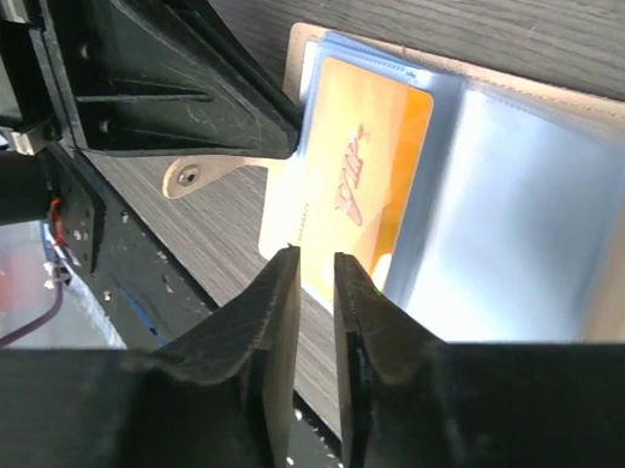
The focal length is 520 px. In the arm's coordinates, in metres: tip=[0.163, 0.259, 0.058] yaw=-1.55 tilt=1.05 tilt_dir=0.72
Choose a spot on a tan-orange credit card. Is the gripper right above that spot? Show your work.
Tan-orange credit card: pixel (370, 112)
Going straight down, the gripper lands at: (383, 245)
Gap right in the picture ~ -0.007 m
Gap up in the picture ~ 0.043 m
Picture right, in the arm's axes = (cos(yaw), sin(yaw)) = (cos(-1.55), sin(-1.55)) = (0.021, -1.000)
Picture up, in the arm's axes = (-sin(yaw), cos(yaw)) = (1.000, 0.021)
Move = gap right * picture right + gap up * picture up = -0.007 * (0.021, -1.000) + 0.043 * (1.000, 0.021) = (0.043, 0.008) m
Target = tip + move = (0.163, 0.259) + (0.043, 0.008) = (0.206, 0.267) m
Distance to move = sqrt(0.043**2 + 0.008**2) = 0.044 m
Lined up (within 0.02 m)? 0.044 >= 0.02, so no
